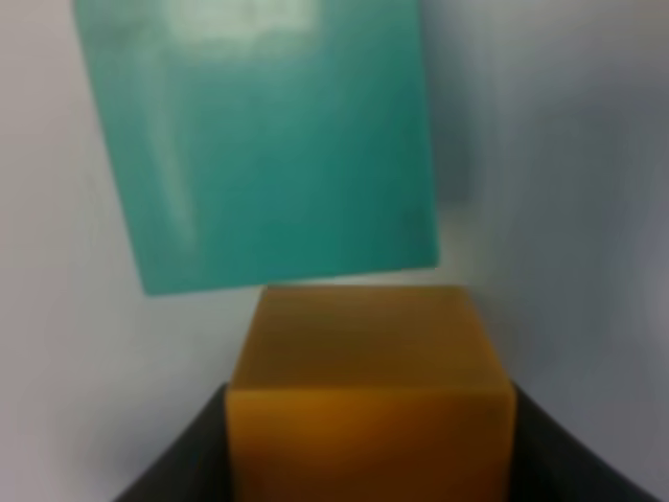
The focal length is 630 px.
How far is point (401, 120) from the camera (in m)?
0.088
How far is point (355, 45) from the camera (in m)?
0.085
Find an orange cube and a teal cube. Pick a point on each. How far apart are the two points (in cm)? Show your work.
Orange cube: at (371, 387), depth: about 9.9 cm
Teal cube: at (272, 146), depth: about 8.8 cm
Gap in the image plane: about 3.8 cm
Depth gap = 9.9 - 8.8 = 1.1 cm
Distance = sqrt(gap in the image plane^2 + depth gap^2) = sqrt(3.8^2 + 1.1^2) = 4.0 cm
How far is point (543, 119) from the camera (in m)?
0.134
